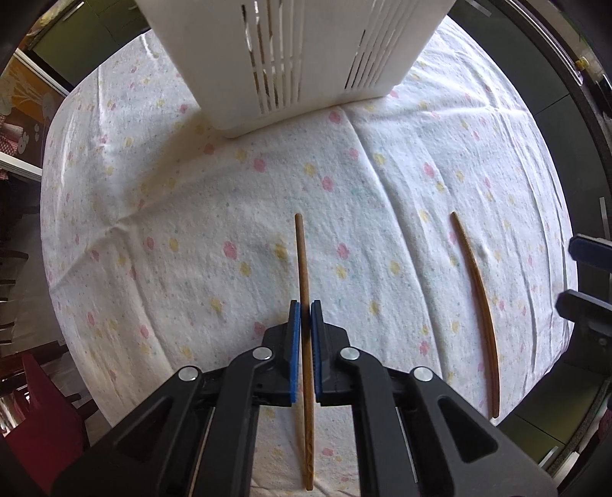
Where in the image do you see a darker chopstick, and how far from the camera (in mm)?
[483, 301], 140 mm

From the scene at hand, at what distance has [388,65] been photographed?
10.1 cm

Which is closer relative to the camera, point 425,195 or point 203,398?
point 203,398

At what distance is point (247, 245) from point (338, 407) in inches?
4.87

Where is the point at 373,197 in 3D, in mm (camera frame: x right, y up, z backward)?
(43, 33, -139)

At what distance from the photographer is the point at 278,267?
5.33 inches

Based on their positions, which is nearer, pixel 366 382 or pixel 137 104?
pixel 366 382

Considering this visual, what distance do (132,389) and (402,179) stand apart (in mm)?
257

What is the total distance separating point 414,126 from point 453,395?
168mm

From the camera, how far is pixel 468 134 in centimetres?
14.5

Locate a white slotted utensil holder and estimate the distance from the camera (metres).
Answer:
(290,57), 0.081 metres

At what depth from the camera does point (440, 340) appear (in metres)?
0.14

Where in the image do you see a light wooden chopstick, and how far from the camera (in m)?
(301,263), 0.133 m

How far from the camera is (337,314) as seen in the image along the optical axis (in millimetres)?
136

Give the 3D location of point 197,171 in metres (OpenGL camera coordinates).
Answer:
(-0.068, 0.051, -0.135)

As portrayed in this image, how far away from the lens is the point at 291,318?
0.10 metres

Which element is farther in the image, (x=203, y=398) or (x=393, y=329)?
(x=393, y=329)

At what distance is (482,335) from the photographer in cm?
14.0

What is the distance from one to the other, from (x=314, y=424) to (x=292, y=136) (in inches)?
7.72

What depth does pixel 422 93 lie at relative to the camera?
14.5 cm
